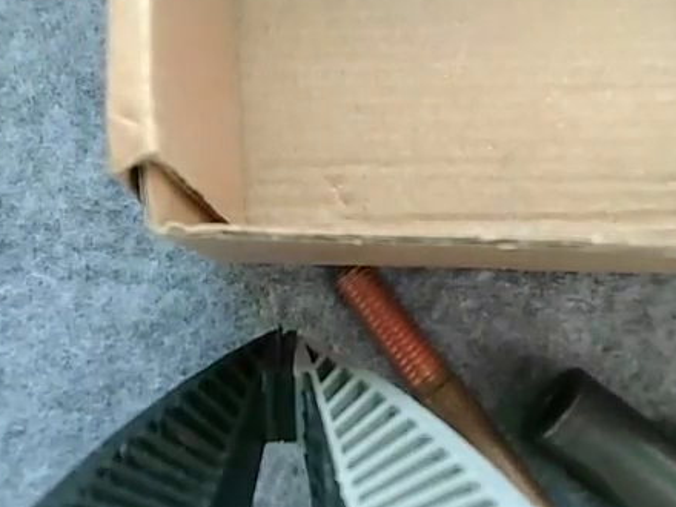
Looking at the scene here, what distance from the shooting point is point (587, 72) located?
0.430ft

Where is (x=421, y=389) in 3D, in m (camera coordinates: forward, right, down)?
(0.130, 0.015, 0.025)

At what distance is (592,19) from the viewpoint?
0.132 m

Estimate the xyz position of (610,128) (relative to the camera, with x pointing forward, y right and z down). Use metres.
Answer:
(0.130, 0.050, -0.023)

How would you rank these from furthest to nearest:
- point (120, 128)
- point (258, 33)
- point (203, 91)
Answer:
point (258, 33)
point (203, 91)
point (120, 128)

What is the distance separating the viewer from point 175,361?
0.444ft

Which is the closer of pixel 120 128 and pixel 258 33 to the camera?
pixel 120 128

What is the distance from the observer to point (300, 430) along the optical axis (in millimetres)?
115

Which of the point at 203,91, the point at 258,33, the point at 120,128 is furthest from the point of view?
the point at 258,33

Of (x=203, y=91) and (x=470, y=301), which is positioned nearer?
(x=203, y=91)

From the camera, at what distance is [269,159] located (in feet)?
0.410

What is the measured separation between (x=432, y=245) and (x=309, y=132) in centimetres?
4.6

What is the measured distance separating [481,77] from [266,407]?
71 millimetres

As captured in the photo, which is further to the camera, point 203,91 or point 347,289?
point 347,289

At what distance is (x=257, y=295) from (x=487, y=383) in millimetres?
48

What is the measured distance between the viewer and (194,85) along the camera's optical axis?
92mm

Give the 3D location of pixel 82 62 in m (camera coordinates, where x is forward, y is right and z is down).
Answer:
(0.137, -0.051, -0.038)

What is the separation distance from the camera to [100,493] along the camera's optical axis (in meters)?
0.086

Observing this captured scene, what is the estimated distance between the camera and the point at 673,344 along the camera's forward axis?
0.140 metres

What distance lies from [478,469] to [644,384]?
0.064 m

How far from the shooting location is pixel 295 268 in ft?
0.453

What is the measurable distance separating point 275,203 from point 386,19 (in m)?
0.040
